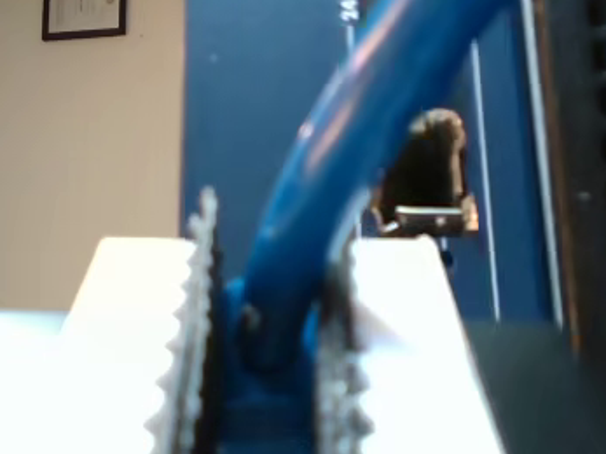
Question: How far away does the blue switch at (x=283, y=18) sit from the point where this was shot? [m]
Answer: 0.162 m

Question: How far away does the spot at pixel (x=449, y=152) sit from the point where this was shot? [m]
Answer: 0.151 m

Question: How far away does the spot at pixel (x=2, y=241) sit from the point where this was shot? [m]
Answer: 4.193 m

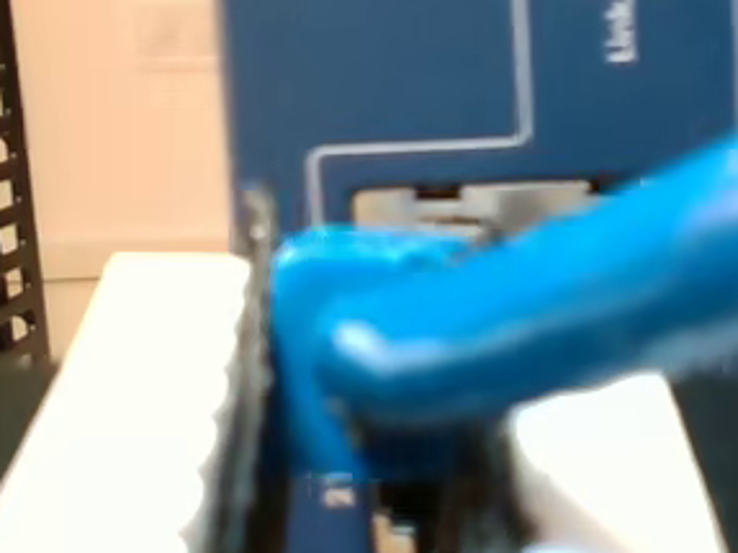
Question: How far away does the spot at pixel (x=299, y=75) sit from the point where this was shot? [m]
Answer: 0.116 m

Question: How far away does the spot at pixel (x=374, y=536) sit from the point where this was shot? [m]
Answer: 0.123 m

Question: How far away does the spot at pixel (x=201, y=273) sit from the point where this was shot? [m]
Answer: 0.105 m

